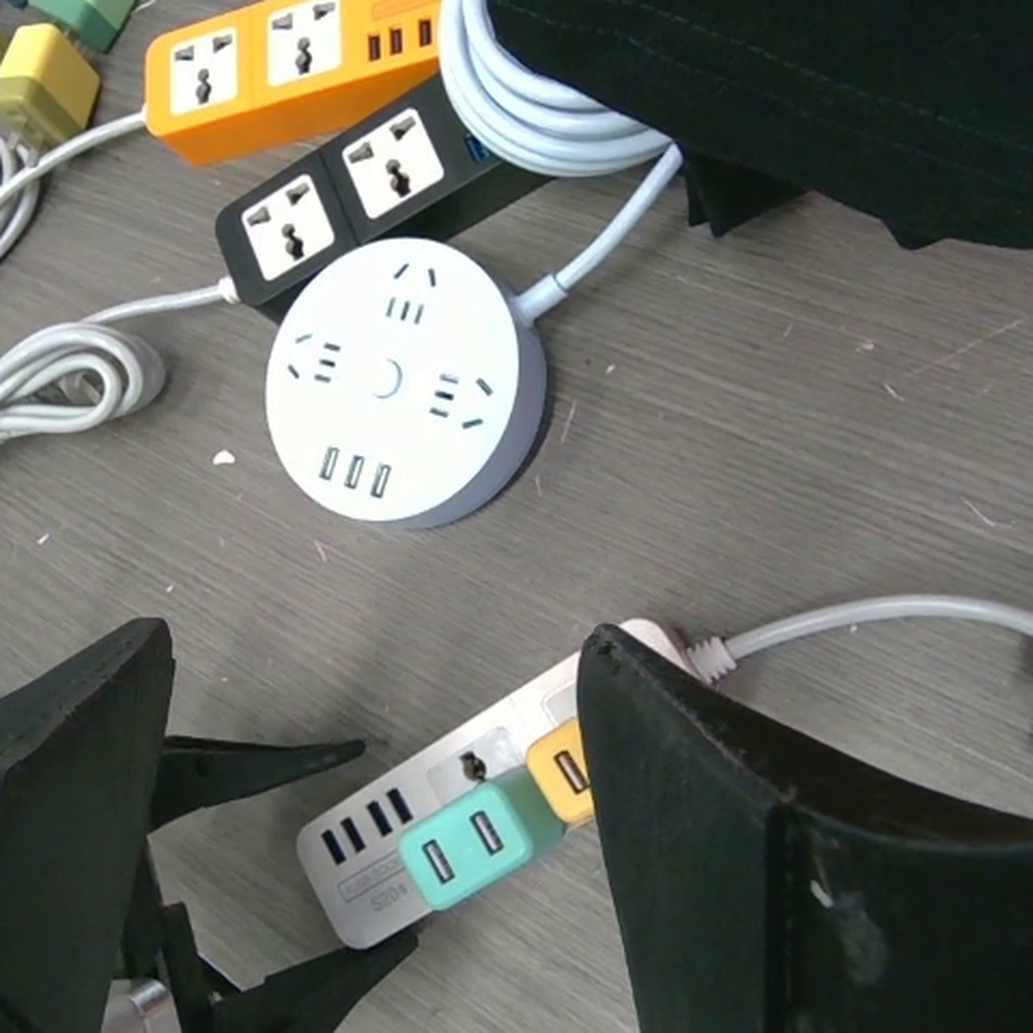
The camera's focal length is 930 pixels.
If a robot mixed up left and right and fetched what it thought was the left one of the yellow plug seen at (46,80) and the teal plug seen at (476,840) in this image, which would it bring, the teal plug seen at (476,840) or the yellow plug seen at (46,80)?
The teal plug.
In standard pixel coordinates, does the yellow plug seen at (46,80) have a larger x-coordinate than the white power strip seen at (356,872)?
No.
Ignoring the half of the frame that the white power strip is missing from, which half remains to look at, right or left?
Left.
